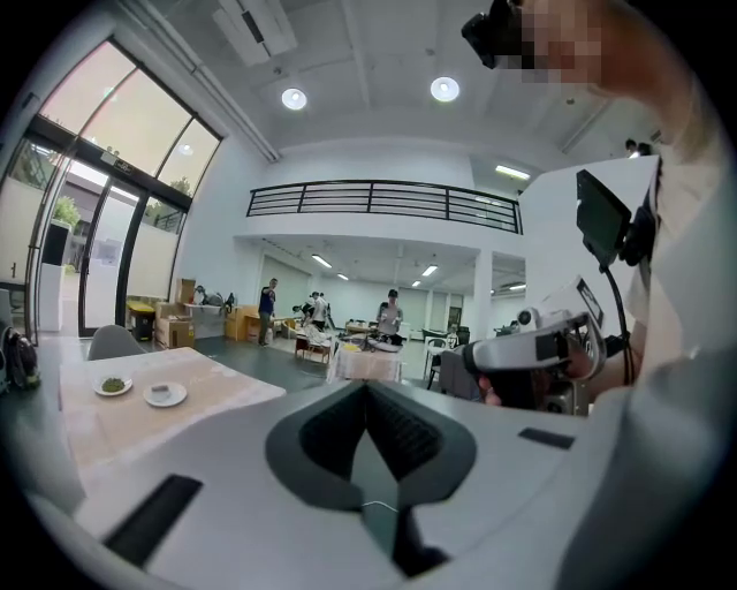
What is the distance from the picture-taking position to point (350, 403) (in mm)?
86

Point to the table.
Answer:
(172, 410)

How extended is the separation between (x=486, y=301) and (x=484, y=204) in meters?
1.948

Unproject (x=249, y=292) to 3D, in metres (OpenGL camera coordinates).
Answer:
(-2.970, 0.044, -3.967)

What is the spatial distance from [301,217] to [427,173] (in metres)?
2.726

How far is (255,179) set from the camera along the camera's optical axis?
3.471 m

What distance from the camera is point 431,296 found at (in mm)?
5293

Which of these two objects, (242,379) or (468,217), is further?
(468,217)

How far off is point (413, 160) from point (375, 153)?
0.850m

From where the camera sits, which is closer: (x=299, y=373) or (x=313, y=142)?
(x=299, y=373)

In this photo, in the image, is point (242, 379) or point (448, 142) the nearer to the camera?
point (242, 379)

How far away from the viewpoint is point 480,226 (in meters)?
2.655

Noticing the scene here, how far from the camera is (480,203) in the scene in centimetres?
284.3

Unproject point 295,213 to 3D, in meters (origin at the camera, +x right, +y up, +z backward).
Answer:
(-1.417, 1.621, -3.195)

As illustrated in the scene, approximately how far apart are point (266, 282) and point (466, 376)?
503.1 cm

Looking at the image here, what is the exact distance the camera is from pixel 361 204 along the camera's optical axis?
10.318 ft

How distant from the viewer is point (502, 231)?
258.7cm

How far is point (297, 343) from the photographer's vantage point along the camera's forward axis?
3015mm
